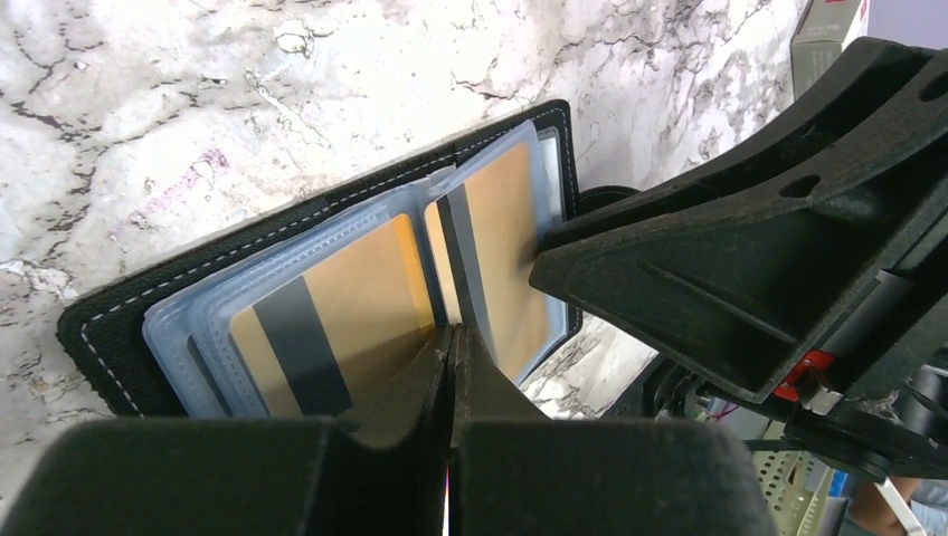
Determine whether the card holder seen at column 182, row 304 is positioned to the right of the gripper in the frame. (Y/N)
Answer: N
